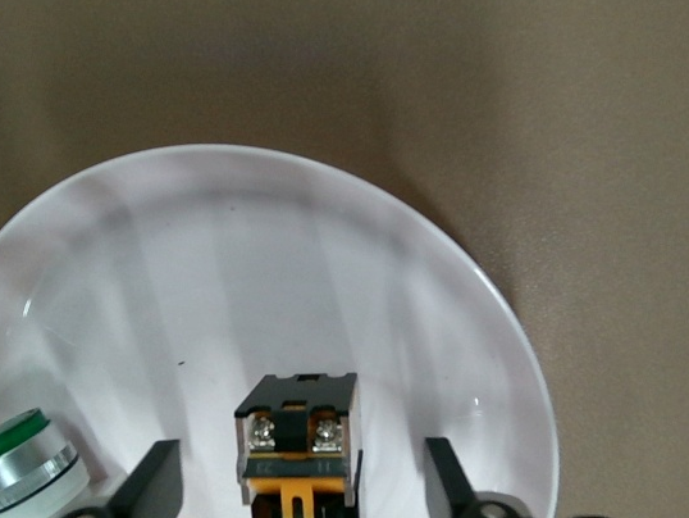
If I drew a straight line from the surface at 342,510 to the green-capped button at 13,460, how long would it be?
Roughly 3.8 inches

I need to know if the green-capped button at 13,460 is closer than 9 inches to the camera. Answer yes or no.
Yes

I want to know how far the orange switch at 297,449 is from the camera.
Roughly 4.7 inches

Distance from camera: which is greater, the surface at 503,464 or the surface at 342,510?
The surface at 503,464

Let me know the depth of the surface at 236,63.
Roughly 5.4 inches

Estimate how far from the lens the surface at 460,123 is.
Roughly 5.3 inches

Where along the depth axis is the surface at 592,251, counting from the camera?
Roughly 5.5 inches

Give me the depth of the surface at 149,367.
Roughly 6.2 inches

